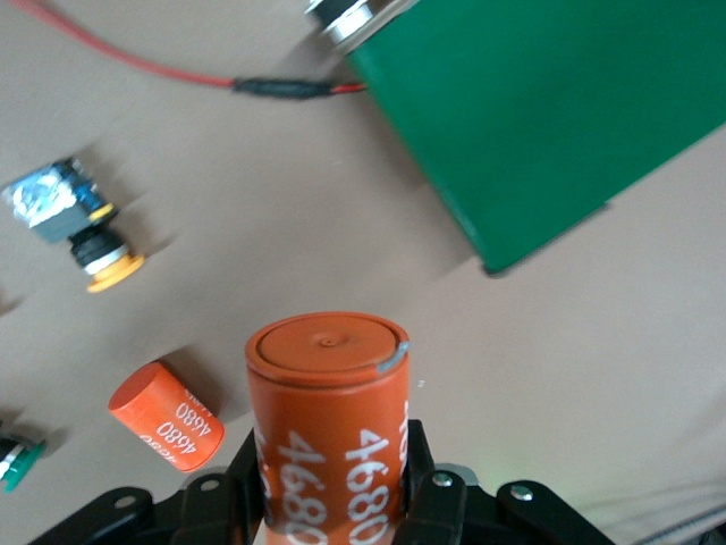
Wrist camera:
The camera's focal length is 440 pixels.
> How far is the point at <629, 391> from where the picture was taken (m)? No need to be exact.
The depth is 0.43 meters.
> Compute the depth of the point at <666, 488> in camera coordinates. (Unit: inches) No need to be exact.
I'd say 20 inches.
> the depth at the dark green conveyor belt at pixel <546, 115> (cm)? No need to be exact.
23 centimeters or so.
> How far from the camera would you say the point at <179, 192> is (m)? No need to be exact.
About 0.29 meters from the camera.
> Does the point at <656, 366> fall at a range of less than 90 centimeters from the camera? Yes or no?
Yes.
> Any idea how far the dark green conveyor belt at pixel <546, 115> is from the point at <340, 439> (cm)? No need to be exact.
About 20 centimeters apart.
